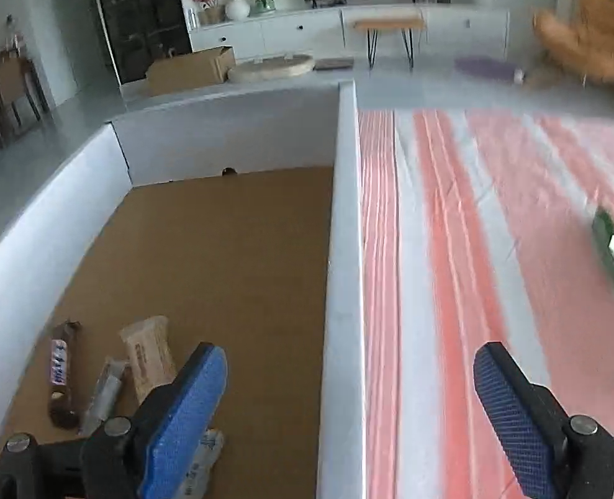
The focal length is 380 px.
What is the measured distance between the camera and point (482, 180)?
1.267 feet

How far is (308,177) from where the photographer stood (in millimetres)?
424

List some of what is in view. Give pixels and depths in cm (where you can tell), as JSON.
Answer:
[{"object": "slim clear wrapper", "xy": [105, 388]}, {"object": "dark chocolate bar", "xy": [62, 375], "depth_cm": 25.4}, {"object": "box", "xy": [343, 254], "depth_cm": 18.6}, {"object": "beige cracker pack", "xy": [149, 358], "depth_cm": 25.4}, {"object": "white packet", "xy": [200, 472], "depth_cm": 20.0}]

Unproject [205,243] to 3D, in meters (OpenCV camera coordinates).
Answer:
(-0.100, -0.006, 0.367)

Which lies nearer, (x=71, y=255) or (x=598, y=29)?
(x=71, y=255)

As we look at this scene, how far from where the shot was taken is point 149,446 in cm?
6.8

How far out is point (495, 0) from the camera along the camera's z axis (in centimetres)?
211.4

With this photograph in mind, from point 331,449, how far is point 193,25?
10.714ft

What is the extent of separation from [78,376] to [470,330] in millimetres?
314

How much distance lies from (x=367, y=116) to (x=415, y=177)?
0.184 meters

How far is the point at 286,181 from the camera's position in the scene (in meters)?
0.423

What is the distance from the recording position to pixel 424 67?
2.310 metres

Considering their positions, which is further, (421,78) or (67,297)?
(421,78)

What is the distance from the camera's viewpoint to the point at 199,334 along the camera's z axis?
28.5cm

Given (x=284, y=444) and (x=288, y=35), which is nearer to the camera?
(x=284, y=444)

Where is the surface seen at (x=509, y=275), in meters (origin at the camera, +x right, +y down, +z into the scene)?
(0.166, 0.022, 0.283)

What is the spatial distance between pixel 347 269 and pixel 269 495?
0.462ft

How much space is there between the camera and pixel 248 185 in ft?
1.412
